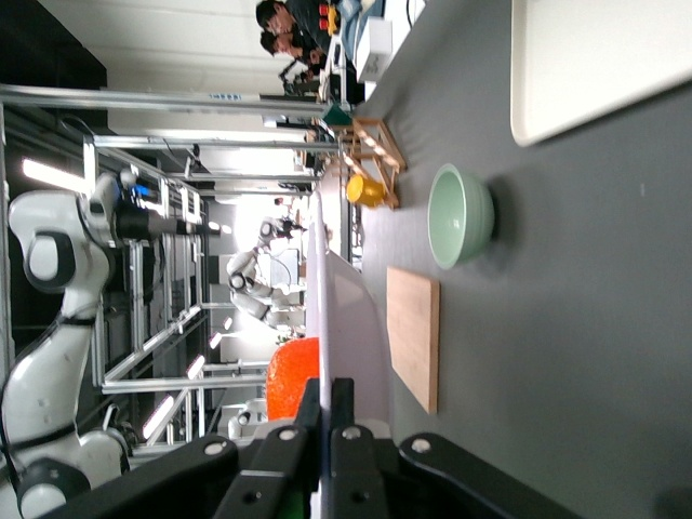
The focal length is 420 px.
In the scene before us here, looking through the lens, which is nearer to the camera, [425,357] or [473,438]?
[473,438]

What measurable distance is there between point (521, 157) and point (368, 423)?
42.2 cm

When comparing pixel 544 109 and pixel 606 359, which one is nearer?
pixel 606 359

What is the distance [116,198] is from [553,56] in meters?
0.694

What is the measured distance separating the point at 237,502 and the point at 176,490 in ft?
0.071

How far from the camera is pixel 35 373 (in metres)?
0.712

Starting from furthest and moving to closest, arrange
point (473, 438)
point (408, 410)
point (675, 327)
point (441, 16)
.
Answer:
point (408, 410)
point (441, 16)
point (473, 438)
point (675, 327)

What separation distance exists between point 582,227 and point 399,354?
2.030ft

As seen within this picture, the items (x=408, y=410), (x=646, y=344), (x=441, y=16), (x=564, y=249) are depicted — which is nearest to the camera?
(x=646, y=344)

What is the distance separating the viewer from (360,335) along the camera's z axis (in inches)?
7.40

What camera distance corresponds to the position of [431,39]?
74.9 centimetres

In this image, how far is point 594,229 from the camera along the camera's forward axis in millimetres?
362

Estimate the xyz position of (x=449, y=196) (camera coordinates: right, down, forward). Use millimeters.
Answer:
(143, -93, 600)

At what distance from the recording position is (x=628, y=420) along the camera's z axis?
326mm

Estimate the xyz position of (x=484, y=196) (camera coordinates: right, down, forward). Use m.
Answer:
(0.165, -0.079, 0.507)

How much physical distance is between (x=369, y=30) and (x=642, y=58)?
0.920 m

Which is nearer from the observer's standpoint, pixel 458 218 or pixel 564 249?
pixel 564 249

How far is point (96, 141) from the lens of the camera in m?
1.876

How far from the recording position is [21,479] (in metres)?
0.692

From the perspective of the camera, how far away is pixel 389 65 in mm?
1042

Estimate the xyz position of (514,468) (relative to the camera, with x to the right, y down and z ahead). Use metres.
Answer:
(0.194, 0.245, 0.489)

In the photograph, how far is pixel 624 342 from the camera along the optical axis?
12.97 inches

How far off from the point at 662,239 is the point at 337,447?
0.300 meters
